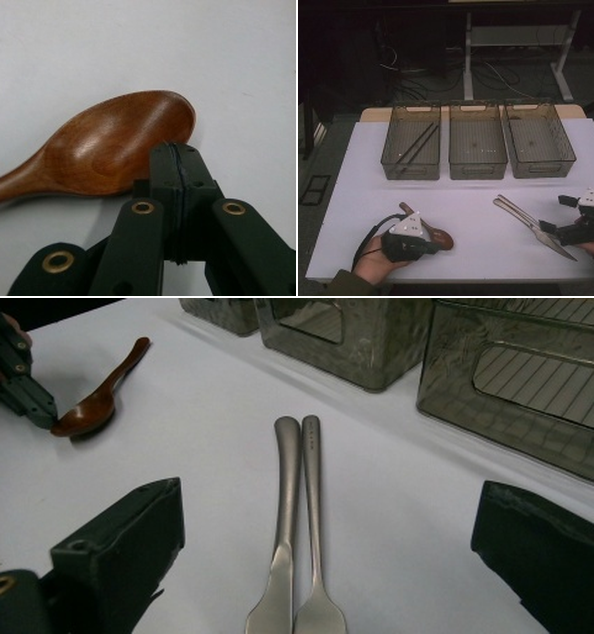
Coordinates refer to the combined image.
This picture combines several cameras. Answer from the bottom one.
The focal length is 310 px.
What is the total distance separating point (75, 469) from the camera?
229 mm

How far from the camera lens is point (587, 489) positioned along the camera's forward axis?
0.523 feet

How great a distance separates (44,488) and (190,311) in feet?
0.957

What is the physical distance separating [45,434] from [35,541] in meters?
0.123

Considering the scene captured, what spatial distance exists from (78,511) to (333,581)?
172mm

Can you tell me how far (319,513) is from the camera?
0.556ft

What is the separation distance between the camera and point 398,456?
193 mm

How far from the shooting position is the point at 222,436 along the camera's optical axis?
0.754 feet

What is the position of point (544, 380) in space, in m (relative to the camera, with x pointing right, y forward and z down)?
(0.183, 0.224, -0.063)

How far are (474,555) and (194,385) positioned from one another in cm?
25.8

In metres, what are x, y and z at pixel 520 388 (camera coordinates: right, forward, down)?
(0.164, 0.222, -0.057)

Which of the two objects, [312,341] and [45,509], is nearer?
[45,509]

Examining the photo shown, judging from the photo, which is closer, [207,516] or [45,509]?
[207,516]

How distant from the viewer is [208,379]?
0.290 meters

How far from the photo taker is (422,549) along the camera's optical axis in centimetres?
15.1

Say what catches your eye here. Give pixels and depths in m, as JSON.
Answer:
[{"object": "metal knife", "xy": [283, 508], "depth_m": 0.175}]

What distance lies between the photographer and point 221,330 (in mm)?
359

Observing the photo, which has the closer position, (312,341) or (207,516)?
(207,516)
